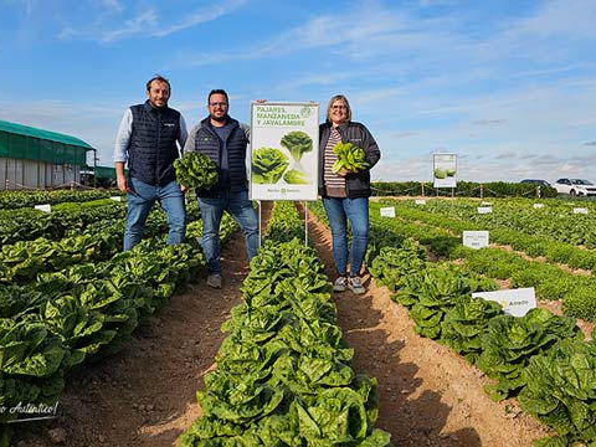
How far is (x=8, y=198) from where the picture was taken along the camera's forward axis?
21392mm

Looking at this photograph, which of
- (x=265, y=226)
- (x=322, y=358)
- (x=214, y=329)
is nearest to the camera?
(x=322, y=358)

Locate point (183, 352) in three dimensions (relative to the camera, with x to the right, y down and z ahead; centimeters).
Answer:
(-113, 126, 498)

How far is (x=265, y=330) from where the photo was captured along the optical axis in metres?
3.67

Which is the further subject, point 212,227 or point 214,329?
point 212,227

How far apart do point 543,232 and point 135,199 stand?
1204cm

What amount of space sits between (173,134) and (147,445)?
459cm

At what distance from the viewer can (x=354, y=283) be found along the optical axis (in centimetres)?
708

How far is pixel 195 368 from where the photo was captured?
15.1ft

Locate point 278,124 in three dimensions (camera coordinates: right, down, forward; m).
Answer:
(-0.29, -1.46, 7.55)

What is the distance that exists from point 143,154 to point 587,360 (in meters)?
5.58

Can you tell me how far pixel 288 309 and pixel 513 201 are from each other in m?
28.4

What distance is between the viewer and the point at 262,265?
19.1ft

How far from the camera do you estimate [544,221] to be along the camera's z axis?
16115 mm

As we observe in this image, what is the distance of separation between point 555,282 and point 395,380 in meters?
3.87

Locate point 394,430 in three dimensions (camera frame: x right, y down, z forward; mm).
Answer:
(649, 1396, 3460)

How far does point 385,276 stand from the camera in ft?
21.6

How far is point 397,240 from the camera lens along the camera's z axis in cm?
880

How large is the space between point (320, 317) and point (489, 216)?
1627 centimetres

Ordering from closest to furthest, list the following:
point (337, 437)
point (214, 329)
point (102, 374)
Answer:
point (337, 437)
point (102, 374)
point (214, 329)

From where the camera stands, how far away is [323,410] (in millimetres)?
2402

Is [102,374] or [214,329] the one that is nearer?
[102,374]
